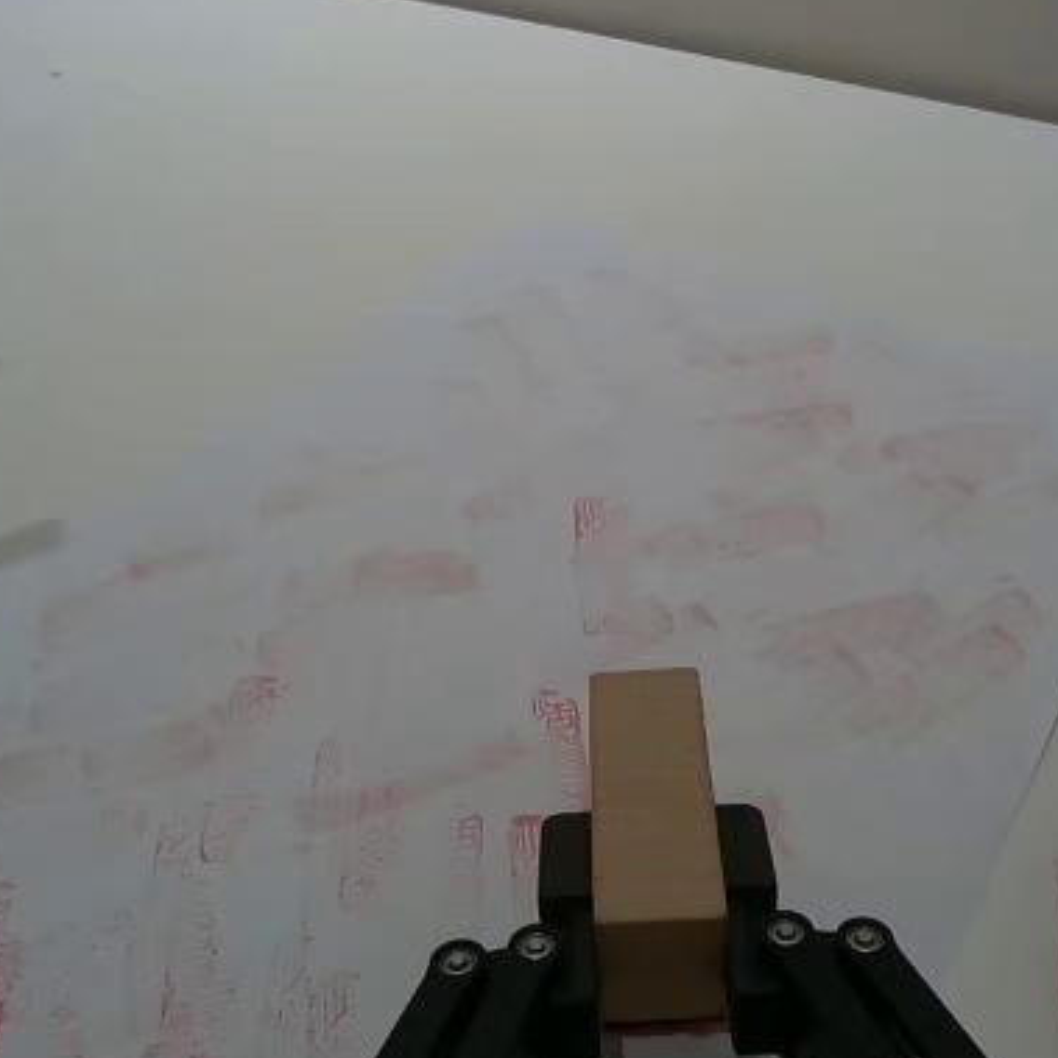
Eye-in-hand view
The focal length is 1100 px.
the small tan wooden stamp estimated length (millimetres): 53
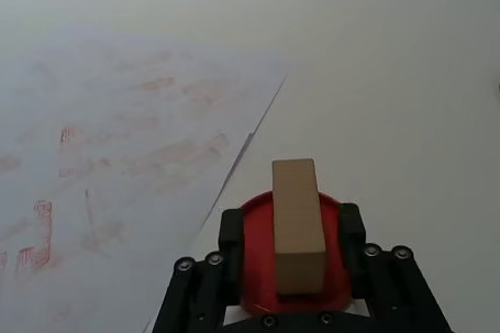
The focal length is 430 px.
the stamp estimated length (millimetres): 51
